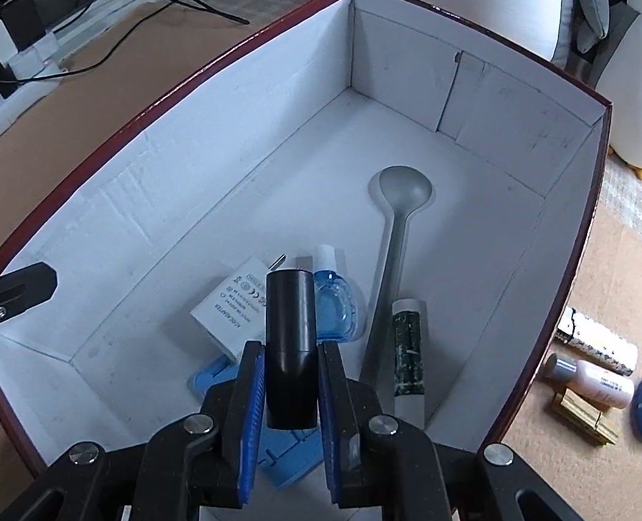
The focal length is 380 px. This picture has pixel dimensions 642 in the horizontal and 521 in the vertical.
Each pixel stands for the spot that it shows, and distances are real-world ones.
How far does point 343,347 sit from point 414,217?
0.096m

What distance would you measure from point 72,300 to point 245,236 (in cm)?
11.1

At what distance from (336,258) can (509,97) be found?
0.156 metres

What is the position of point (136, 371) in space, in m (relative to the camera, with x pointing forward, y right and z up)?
(0.191, -0.105, -0.065)

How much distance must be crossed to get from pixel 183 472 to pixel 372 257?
0.179m

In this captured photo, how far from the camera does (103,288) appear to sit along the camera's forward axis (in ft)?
0.613

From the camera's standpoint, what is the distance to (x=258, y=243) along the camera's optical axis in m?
0.228

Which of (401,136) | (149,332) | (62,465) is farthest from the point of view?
(401,136)

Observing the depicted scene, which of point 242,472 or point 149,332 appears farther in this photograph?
point 149,332

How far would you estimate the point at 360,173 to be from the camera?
25.2 centimetres

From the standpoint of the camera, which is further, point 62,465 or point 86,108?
point 86,108

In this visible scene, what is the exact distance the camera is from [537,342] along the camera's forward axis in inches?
4.10

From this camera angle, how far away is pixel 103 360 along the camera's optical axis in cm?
19.2

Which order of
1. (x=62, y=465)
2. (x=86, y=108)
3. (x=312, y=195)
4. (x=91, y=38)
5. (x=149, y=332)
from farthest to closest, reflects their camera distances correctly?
(x=91, y=38) > (x=86, y=108) > (x=312, y=195) > (x=149, y=332) > (x=62, y=465)

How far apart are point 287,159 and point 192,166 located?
78 mm

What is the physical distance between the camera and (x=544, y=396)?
188mm

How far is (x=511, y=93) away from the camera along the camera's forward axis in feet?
0.668

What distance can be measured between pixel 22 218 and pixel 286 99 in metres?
0.234

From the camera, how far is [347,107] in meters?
0.281

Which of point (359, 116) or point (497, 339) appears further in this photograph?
point (359, 116)

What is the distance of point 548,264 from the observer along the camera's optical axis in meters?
0.147

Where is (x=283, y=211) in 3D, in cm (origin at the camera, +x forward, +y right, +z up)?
(23.8, -2.4, 3.1)

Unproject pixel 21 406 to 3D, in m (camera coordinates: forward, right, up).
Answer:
(0.102, -0.113, -0.057)
